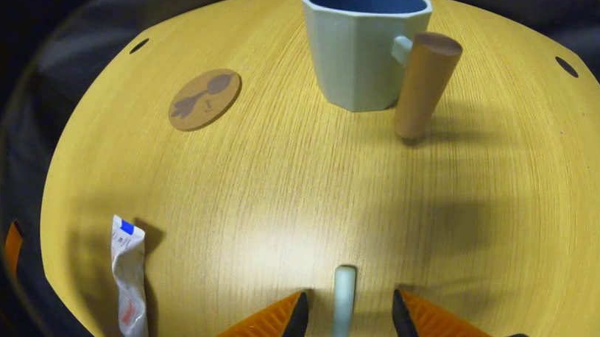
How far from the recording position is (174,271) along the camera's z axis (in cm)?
16.3

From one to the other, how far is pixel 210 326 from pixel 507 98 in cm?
35.9

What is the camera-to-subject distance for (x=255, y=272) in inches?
5.88

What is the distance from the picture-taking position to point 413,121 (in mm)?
126

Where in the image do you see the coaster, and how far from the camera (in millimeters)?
[205, 98], 222 millimeters

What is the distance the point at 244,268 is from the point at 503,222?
19.6 centimetres

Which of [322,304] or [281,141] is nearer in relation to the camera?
[322,304]

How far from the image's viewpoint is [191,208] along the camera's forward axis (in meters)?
0.180

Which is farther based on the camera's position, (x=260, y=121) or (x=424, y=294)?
(x=260, y=121)

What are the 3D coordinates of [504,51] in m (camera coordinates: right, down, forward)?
(0.248, -0.194, 0.184)

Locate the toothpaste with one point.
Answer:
(129,282)

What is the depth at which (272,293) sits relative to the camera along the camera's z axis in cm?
14.1

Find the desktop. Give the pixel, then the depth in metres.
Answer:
(503, 219), 0.122 metres

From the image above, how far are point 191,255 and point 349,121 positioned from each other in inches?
6.83

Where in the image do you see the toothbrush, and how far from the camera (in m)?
[339,322], 0.120 m

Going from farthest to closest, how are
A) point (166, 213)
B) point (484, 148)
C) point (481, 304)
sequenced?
1. point (166, 213)
2. point (484, 148)
3. point (481, 304)

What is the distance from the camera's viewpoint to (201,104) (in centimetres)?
22.0

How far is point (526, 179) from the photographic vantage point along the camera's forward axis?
4.99 inches

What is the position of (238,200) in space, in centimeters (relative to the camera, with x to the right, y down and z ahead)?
(-4.7, 2.6, 17.3)

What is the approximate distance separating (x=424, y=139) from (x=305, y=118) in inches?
3.75

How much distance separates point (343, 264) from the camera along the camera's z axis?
0.457 ft

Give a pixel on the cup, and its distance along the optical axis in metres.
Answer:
[363,43], 0.117 metres
